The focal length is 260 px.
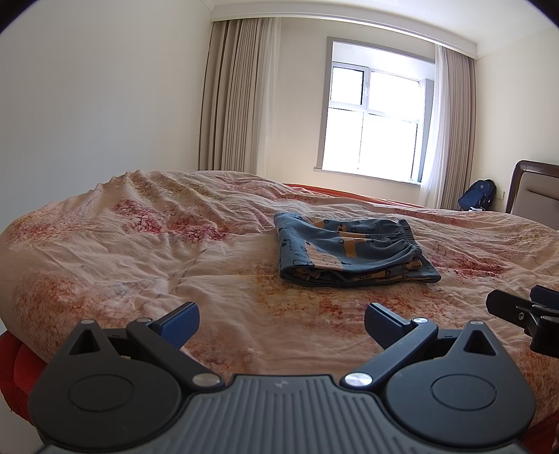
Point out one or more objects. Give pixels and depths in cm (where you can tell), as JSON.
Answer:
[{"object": "wrinkled pink floral quilt", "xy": [157, 251], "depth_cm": 33.6}, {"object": "dark blue backpack", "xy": [479, 196], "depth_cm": 196.2}, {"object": "blue patterned pants", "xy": [353, 251], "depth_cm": 33.9}, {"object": "headboard", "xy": [535, 189]}]

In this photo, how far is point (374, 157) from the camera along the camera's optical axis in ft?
10.56

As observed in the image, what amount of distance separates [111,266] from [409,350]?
12.49 inches

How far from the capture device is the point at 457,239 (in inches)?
21.05

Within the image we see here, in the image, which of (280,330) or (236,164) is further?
(236,164)

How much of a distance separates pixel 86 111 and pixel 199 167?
1.71m

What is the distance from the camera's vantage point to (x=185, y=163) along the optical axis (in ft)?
7.92

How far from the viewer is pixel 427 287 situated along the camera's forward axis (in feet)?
1.02

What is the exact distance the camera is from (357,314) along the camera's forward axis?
23.4 centimetres

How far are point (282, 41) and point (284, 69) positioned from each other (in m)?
0.38

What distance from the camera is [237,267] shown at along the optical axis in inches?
12.28

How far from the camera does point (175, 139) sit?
6.989 feet

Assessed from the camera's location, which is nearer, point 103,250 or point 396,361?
point 396,361

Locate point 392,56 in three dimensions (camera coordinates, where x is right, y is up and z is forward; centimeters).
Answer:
(132.0, 225.0, 232.7)

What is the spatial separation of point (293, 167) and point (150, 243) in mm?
2572

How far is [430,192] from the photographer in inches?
100.69

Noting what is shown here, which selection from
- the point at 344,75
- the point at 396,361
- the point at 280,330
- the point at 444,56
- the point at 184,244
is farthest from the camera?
the point at 344,75

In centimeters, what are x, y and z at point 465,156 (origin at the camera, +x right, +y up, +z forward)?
(208.4, 97.6, 231.0)
